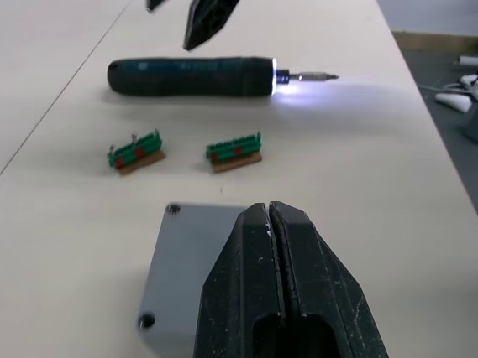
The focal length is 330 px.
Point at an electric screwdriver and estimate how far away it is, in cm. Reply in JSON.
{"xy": [239, 76], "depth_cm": 33.3}
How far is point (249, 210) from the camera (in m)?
0.083
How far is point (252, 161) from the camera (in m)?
0.295
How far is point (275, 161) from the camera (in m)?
0.298
